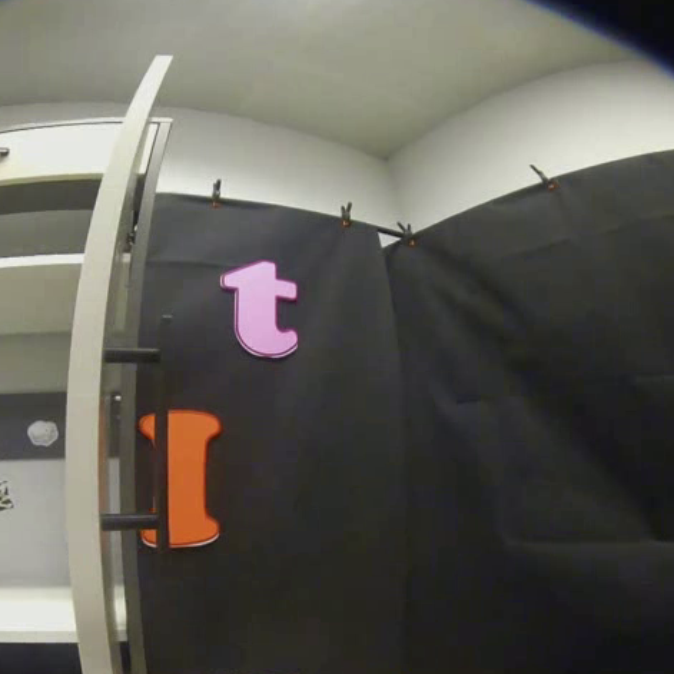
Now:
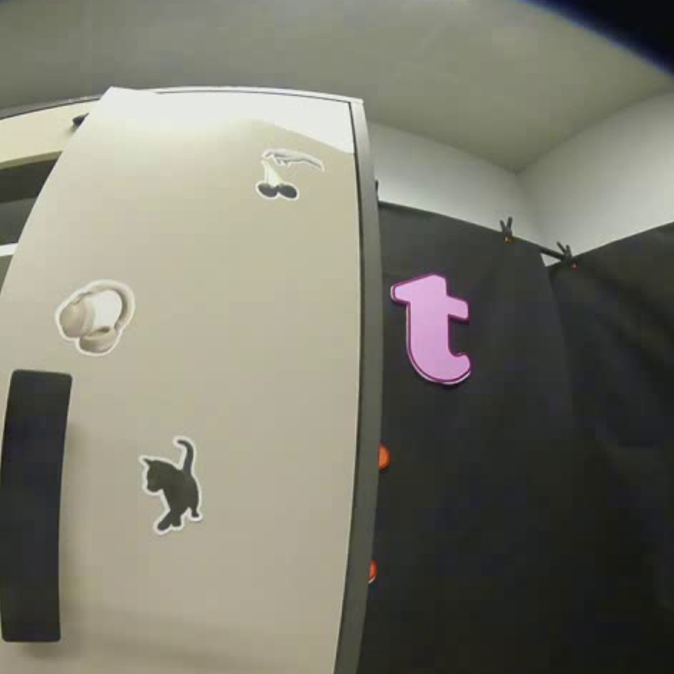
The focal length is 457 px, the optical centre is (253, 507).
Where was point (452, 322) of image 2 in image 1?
[280, 302]
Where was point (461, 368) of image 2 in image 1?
[288, 342]
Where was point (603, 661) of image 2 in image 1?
[456, 601]
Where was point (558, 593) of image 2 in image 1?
[402, 541]
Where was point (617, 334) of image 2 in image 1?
[447, 301]
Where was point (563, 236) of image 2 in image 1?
[410, 216]
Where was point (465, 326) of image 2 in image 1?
[293, 305]
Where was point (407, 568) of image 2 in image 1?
[244, 525]
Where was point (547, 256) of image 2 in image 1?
[386, 236]
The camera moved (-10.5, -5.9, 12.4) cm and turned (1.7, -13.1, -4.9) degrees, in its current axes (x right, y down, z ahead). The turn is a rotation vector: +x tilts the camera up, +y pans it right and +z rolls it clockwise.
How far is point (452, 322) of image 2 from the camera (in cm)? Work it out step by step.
Same point in image 1: (280, 302)
Lens distortion: too large to triangulate
Depth ≈ 92.8 cm
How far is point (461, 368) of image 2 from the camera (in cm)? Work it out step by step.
Same point in image 1: (288, 342)
Lens distortion: too large to triangulate
Depth ≈ 91.4 cm
